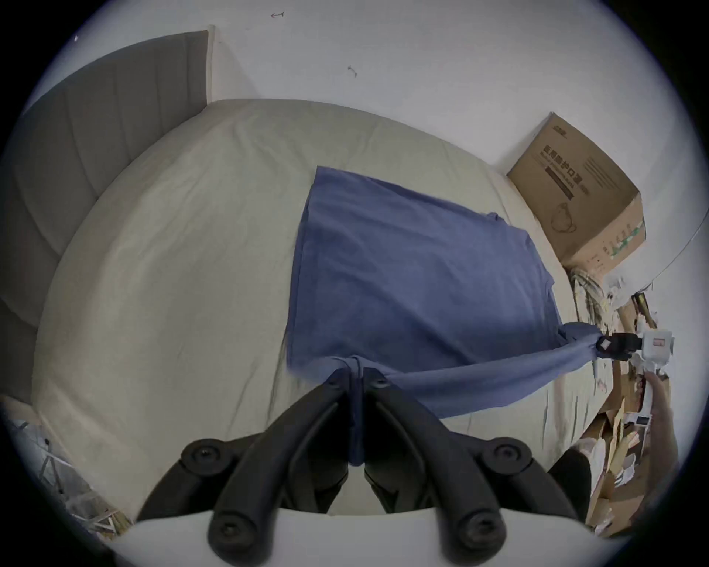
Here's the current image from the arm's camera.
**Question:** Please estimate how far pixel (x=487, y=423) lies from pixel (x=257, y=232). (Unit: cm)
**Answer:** 41.4 cm

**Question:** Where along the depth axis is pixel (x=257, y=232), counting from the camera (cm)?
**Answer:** 26.1 cm

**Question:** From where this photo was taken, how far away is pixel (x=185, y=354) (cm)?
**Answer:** 16.6 cm

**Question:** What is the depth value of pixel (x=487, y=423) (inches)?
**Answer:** 8.3 in

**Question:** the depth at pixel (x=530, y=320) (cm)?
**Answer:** 32.8 cm

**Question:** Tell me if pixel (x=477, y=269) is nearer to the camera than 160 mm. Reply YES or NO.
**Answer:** NO

